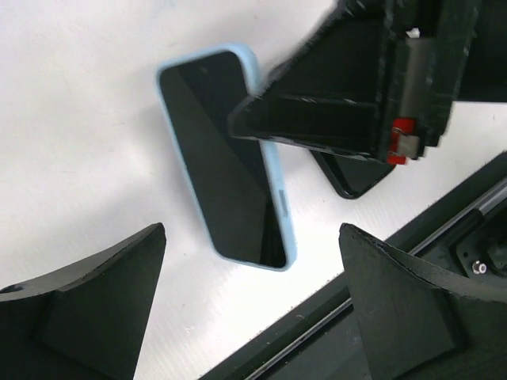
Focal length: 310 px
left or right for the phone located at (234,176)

Left for the phone located at (234,176).

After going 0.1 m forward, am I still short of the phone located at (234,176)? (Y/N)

N

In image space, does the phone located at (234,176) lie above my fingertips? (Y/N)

Y.

